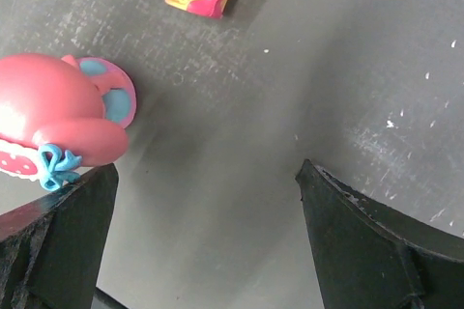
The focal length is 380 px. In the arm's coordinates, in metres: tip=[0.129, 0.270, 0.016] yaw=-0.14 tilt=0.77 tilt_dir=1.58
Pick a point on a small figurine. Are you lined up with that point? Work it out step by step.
Small figurine: pixel (39, 116)
Where the gripper would land if lowered vertically: (212, 166)
Error right in the image ≈ -0.043 m
Error up in the image ≈ 0.025 m
Image right, in the arm's axes = (cos(yaw), sin(yaw)) = (cos(-0.14), sin(-0.14)) = (0.990, -0.140)
Image up, in the arm's axes = (-sin(yaw), cos(yaw)) = (0.140, 0.990)
Move = error right × image right + error up × image up = -0.043 × (0.990, -0.140) + 0.025 × (0.140, 0.990) = (-0.039, 0.031) m
Goal = tip + move = (0.129, 0.270) + (-0.039, 0.031) = (0.090, 0.301) m
Length of the move = √((-0.039)² + 0.031²) = 0.050 m
Lined up (within 0.02 m)? 0.050 ≥ 0.02, so no
